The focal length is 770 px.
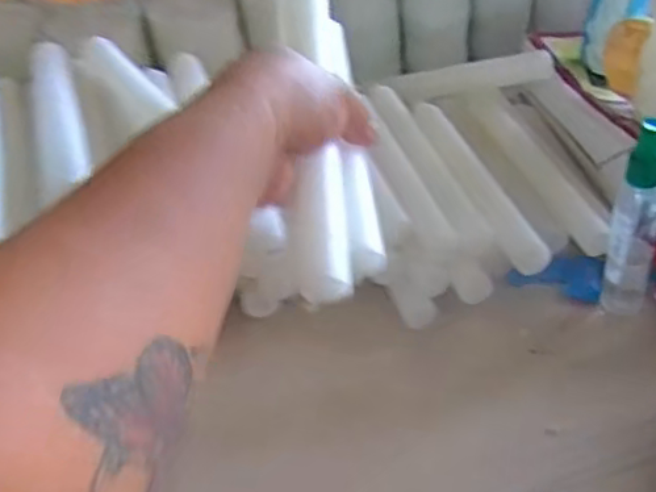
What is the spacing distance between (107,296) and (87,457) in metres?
0.049

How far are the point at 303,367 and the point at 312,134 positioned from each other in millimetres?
163

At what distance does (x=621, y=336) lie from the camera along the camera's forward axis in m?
0.463

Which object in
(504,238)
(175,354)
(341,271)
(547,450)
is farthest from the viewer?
(504,238)

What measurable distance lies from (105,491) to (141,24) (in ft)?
1.630

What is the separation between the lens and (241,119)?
1.057ft

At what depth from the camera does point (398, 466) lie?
1.353 ft

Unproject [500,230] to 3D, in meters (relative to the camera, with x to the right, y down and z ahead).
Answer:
(0.108, -0.010, 0.472)

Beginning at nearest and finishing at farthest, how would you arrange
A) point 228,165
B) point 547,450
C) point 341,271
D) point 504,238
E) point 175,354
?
point 175,354
point 228,165
point 341,271
point 547,450
point 504,238

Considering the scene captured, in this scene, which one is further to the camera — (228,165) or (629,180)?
(629,180)

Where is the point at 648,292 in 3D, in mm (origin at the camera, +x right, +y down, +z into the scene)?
(212, 30, 478)

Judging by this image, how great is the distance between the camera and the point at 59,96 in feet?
1.792

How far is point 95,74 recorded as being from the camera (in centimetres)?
57.7

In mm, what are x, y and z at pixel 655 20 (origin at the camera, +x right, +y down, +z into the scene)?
(233, -162, 525)

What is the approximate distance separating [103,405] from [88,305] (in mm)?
30

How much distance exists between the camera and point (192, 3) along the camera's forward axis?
660 mm

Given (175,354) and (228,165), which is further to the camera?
(228,165)

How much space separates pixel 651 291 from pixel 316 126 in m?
0.259

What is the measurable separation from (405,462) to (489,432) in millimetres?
51

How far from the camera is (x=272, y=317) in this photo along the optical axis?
20.06 inches

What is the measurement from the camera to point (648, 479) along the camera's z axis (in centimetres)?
37.5

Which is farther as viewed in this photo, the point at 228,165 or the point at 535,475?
the point at 535,475

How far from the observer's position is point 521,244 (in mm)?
464
